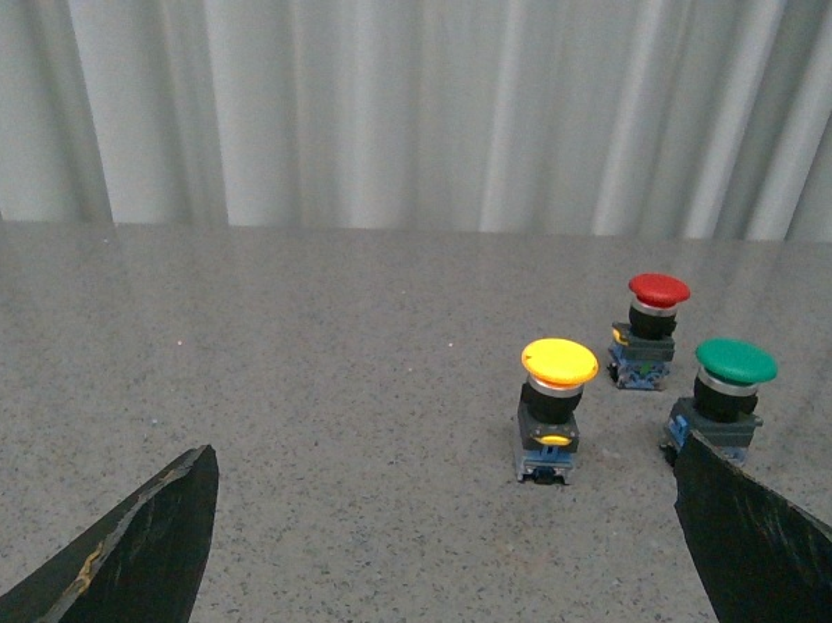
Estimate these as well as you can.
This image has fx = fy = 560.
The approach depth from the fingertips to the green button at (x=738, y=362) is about sixteen centimetres.
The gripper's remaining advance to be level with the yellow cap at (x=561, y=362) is sixteen centimetres.
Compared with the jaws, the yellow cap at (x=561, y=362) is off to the right.
